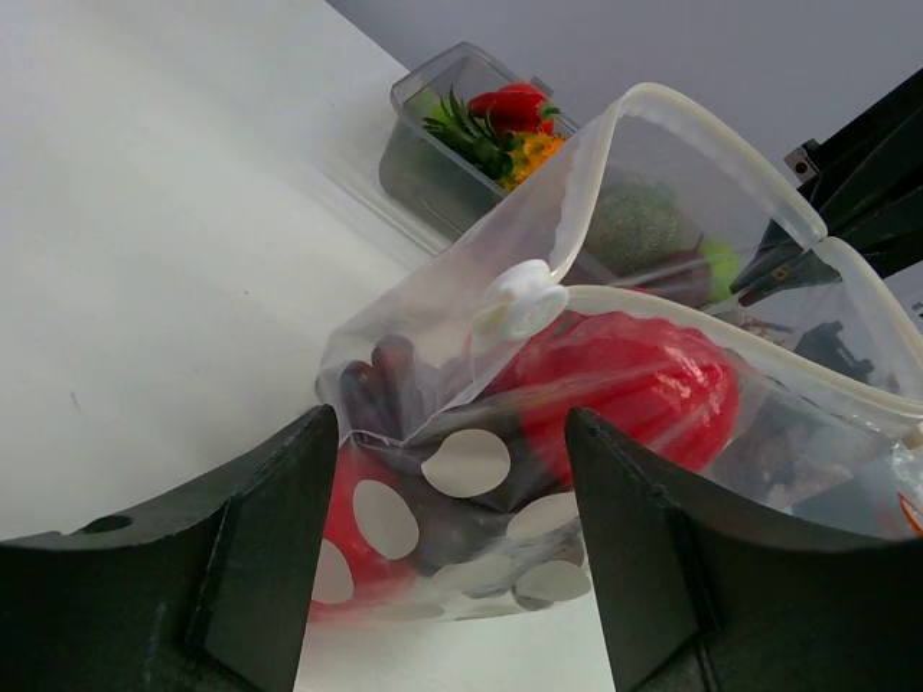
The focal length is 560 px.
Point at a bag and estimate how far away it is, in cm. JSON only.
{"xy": [478, 477], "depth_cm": 17.3}
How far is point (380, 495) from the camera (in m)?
0.187
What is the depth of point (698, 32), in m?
0.704
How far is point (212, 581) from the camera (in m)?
0.074
